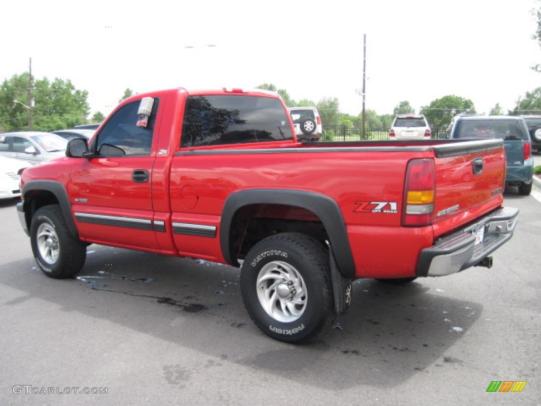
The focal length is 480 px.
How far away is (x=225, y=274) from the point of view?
17.9 ft

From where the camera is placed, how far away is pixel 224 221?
377 cm

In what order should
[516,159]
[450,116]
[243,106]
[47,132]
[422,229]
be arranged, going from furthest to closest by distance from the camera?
[450,116], [47,132], [516,159], [243,106], [422,229]

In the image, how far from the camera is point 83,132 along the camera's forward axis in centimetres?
1769

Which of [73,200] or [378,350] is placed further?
[73,200]

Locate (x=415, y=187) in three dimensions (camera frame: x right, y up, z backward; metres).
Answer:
(0.90, 0.10, -2.99)

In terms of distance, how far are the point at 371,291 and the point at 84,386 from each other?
2.81 m

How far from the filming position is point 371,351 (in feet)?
11.4

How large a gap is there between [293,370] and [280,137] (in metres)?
2.64

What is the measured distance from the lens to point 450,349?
3.48m

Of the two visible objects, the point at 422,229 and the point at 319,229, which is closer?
the point at 422,229

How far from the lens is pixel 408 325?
3941 mm

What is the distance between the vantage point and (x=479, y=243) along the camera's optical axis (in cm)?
372

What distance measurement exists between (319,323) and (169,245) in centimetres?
160

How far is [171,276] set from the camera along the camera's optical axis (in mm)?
5445

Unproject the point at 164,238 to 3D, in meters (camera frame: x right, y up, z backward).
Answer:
(-0.95, -0.32, -4.27)

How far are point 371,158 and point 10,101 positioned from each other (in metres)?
79.4

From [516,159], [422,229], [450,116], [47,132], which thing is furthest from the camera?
[450,116]

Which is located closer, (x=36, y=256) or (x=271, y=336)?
(x=271, y=336)

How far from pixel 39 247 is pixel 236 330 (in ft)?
9.48

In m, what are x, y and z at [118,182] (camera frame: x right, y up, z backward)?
(-1.43, 0.20, -4.51)

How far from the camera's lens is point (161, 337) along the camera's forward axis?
12.5 feet

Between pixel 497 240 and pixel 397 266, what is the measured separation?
1.24 m
